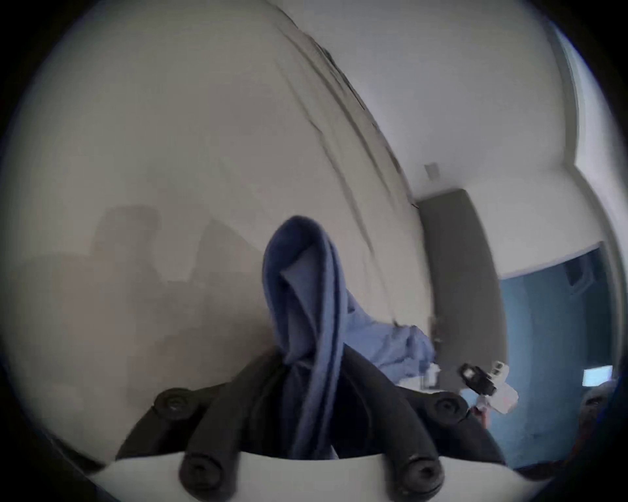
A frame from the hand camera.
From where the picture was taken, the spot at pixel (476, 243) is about 97.4 cm away.
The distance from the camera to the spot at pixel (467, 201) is 114.3 cm.
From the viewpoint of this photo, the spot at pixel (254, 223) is 16.7 cm away.
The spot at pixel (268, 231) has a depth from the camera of 17.9 cm.
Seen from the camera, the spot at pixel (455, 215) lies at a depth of 118.0 cm.
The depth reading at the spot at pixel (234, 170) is 15.7 cm.
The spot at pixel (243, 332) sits 13.8 cm from the camera.
